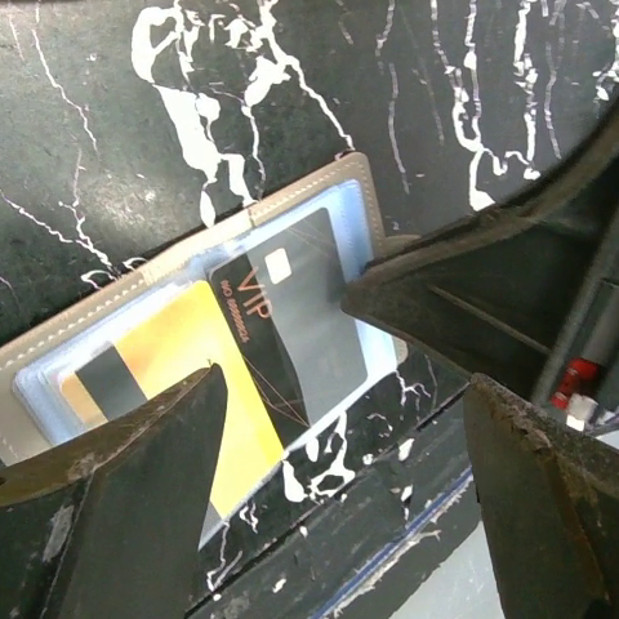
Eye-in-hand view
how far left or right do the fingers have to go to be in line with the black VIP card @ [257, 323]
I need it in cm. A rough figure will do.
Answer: 3 cm left
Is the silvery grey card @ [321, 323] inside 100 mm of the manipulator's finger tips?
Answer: yep
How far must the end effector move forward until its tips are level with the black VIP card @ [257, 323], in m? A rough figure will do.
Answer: 0.04 m
